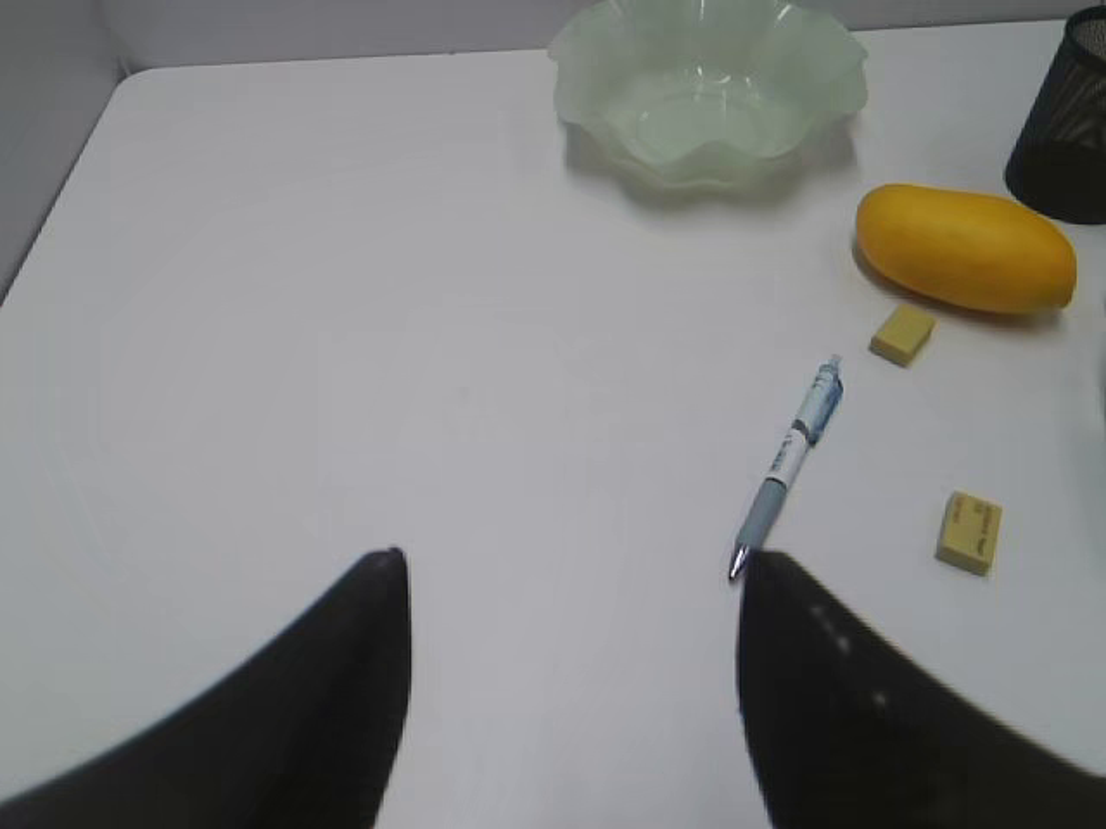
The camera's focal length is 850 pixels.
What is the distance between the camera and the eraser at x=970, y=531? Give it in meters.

0.384 m

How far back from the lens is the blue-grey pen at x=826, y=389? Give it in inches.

17.3 in

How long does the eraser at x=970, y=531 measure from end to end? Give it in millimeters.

34 mm

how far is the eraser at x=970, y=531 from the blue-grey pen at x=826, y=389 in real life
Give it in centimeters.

9.6 cm

